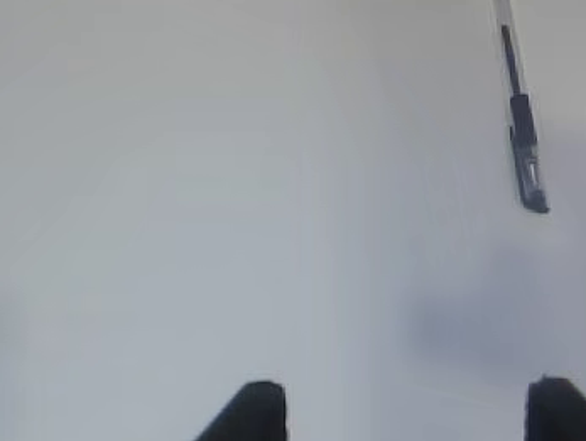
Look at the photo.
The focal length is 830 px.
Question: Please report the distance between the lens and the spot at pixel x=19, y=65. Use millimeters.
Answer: Depth: 439 mm.

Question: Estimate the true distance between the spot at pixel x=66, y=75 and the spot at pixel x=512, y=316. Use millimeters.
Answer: Around 254 mm.

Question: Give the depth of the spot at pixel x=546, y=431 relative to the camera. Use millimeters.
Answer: Approximately 101 mm.

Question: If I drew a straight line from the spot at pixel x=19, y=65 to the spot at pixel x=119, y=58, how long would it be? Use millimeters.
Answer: I get 48 mm.

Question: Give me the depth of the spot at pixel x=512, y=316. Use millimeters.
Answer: Estimated at 400 mm.

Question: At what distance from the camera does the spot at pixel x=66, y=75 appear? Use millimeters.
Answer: Roughly 437 mm from the viewpoint.

